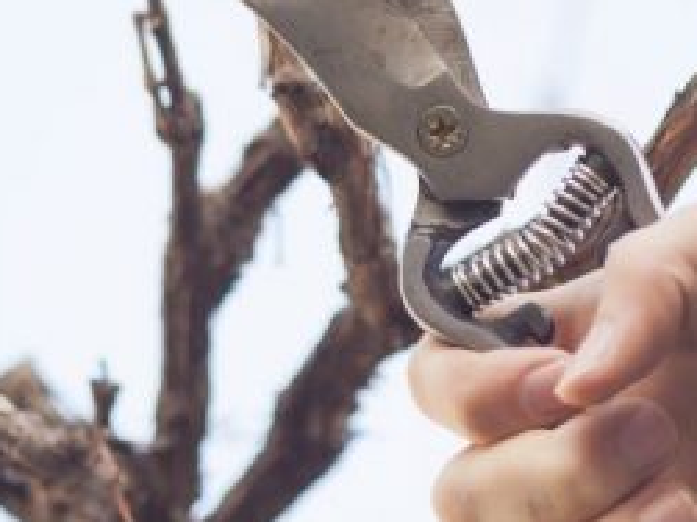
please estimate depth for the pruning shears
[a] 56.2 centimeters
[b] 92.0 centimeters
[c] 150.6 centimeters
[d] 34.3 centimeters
[a] 56.2 centimeters
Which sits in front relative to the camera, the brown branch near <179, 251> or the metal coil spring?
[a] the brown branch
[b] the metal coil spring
[b] the metal coil spring
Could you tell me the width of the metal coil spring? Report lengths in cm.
1.1 centimeters
